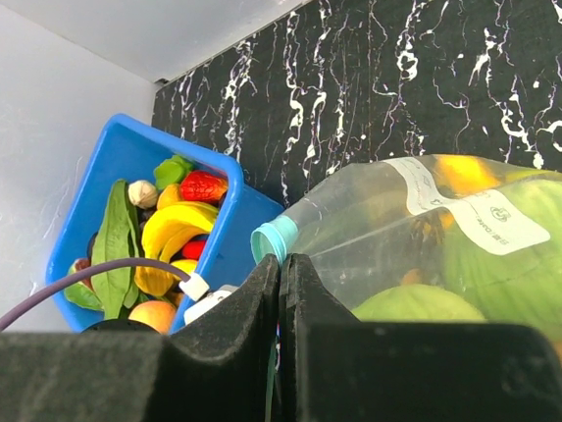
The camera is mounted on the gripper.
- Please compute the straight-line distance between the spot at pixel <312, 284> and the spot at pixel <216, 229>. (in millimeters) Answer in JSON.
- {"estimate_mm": 329}
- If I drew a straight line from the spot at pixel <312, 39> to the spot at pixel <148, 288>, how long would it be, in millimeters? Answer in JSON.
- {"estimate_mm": 417}
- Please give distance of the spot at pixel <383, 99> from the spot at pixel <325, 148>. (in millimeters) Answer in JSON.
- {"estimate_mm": 94}
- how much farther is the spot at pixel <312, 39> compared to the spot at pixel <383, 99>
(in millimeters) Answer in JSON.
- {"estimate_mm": 116}
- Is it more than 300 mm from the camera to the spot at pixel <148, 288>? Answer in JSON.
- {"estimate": true}
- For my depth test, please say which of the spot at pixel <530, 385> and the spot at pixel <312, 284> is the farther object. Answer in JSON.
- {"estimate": "spot at pixel <312, 284>"}
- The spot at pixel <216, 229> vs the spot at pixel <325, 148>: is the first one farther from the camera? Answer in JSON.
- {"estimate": false}
